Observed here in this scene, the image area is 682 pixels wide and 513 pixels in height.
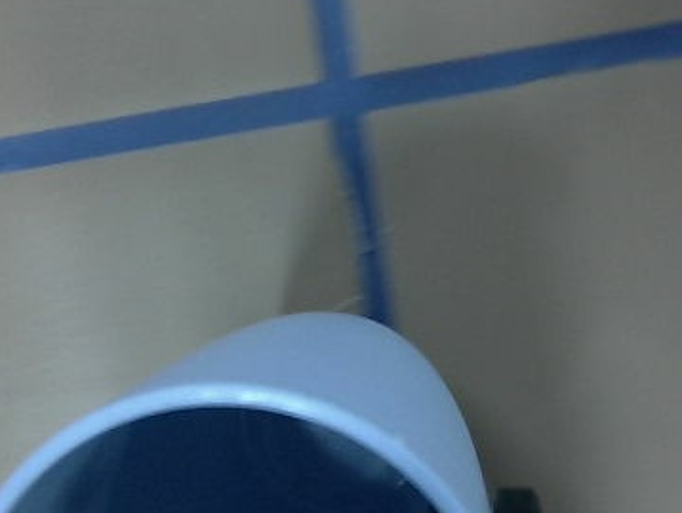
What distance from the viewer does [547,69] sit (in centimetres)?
24.3

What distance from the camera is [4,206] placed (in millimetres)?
263

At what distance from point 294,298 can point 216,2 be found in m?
0.086

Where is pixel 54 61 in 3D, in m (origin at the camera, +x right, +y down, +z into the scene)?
(-0.080, -0.055, 0.255)

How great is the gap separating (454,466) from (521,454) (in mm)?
112

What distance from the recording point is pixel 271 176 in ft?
0.835

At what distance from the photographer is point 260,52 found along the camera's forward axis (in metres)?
0.249

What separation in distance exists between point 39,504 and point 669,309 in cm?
17.6

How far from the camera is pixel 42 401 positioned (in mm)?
270

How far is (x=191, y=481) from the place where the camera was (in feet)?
0.717

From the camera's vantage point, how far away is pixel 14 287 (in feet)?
0.872

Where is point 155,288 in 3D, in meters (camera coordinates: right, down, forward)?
(-0.054, 0.009, 0.262)

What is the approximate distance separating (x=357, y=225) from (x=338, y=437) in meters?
0.060

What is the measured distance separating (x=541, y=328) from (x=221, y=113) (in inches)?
4.36

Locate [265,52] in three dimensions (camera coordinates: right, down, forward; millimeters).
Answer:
(-21, -57, 249)

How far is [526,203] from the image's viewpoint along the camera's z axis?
0.249m

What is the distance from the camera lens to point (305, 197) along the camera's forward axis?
0.255 m

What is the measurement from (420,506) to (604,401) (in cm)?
6.4
